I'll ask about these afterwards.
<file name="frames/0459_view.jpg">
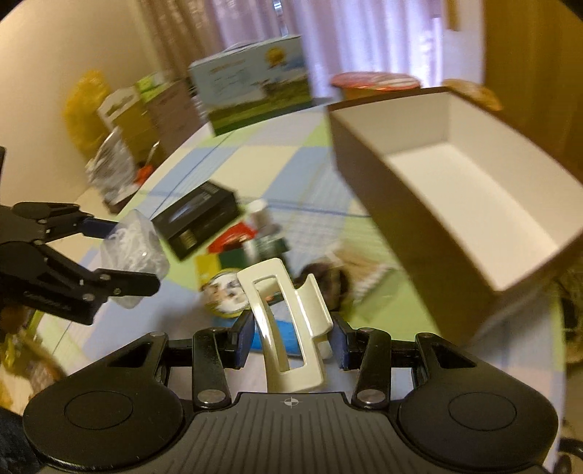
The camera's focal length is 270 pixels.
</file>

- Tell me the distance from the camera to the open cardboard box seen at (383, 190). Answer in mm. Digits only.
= 270
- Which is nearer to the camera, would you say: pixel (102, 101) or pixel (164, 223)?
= pixel (164, 223)
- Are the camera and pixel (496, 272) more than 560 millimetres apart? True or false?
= False
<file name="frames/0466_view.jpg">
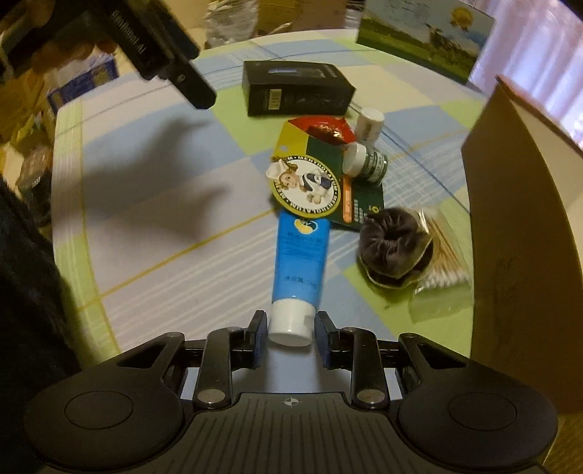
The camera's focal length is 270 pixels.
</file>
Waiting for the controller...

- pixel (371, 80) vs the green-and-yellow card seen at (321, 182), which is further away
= pixel (371, 80)
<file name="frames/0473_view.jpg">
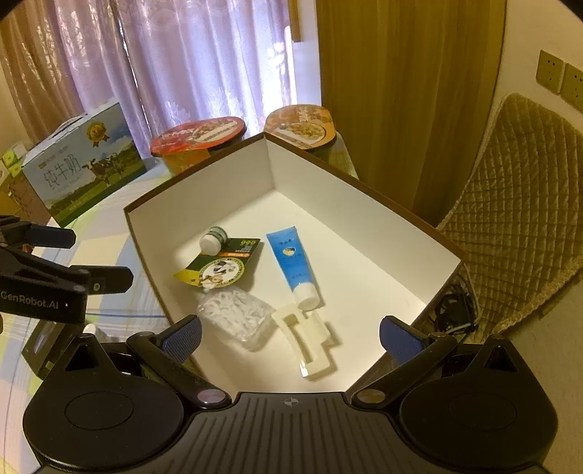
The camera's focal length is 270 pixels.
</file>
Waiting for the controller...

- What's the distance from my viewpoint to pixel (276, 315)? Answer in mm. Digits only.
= 309
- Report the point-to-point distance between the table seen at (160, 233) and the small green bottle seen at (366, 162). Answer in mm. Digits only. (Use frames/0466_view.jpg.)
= 183
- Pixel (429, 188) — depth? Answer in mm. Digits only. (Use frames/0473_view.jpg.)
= 775
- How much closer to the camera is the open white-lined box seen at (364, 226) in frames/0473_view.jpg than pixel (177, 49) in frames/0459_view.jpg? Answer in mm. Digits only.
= 1009
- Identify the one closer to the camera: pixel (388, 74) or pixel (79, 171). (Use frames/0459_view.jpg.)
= pixel (388, 74)
